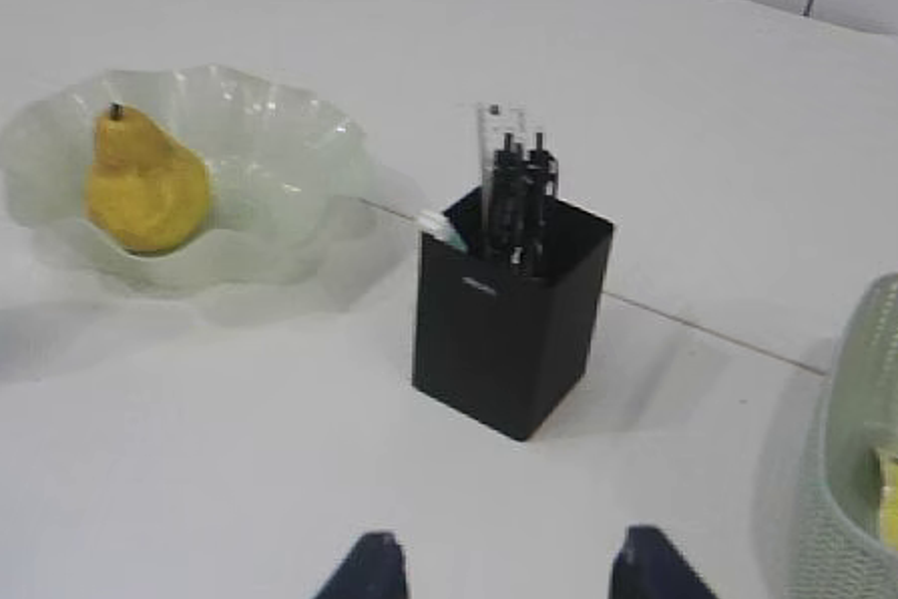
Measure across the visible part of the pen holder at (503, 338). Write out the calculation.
Physical size: about 9.4 cm
Edge pixels: (418, 296), (592, 331)
Size in pixels = sqrt((592 - 418)^2 + (331 - 296)^2) = 177 px
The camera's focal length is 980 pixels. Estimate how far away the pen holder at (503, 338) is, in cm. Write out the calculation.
Distance = focal length * physical size / size in pixels = 980 * 9.4 / 177 = 52.0 cm
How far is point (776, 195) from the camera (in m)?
0.745
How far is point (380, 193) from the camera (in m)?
0.685
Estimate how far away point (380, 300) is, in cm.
59.4
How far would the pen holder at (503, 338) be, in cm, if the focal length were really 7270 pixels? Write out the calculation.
Distance = focal length * physical size / size in pixels = 7270 * 9.4 / 177 = 386.1 cm
